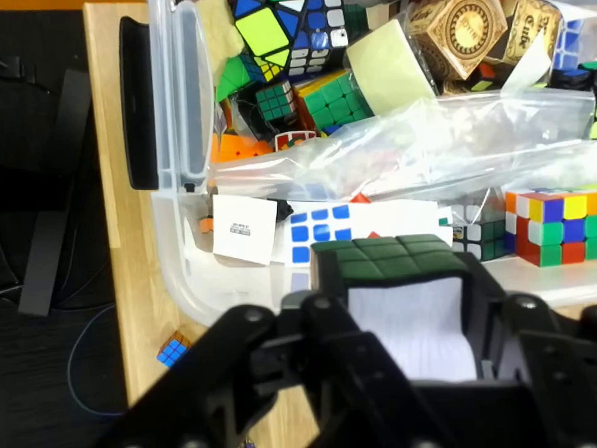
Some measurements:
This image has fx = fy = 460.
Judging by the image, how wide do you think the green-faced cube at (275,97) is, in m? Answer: About 0.035 m.
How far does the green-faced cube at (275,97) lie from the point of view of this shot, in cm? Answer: I'd estimate 45.6 cm.
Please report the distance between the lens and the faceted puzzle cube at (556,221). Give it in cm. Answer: It's about 37.2 cm away.
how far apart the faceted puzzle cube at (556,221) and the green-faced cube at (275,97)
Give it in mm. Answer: ~281 mm
